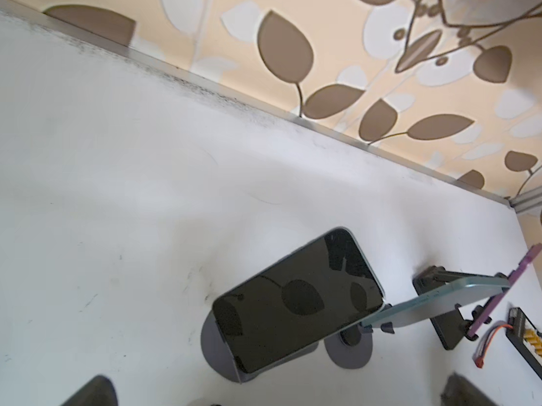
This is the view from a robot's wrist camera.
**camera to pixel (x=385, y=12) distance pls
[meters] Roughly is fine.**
0.42 meters.

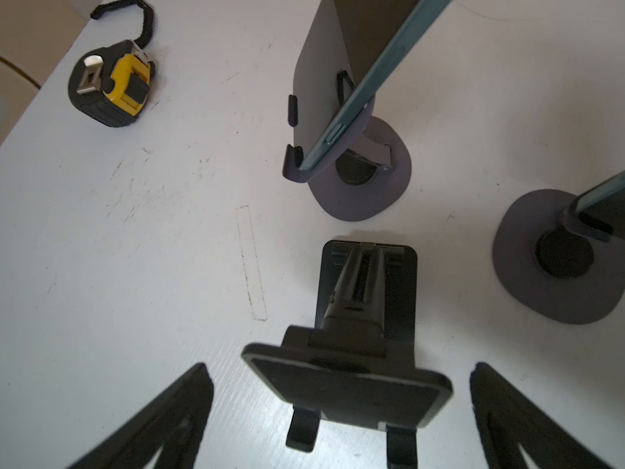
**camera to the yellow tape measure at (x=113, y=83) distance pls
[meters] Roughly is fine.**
0.25 meters.

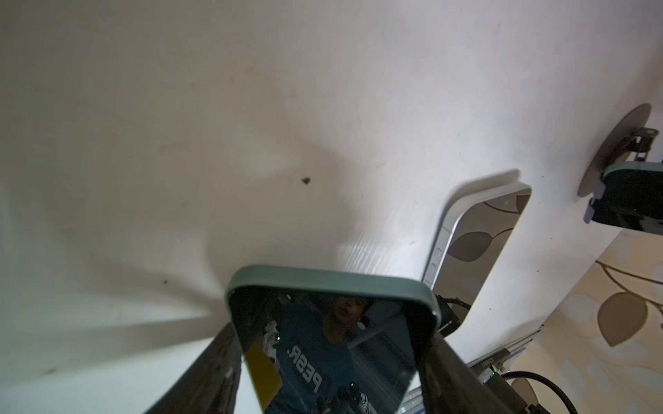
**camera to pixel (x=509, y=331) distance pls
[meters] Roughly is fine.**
0.38 meters.

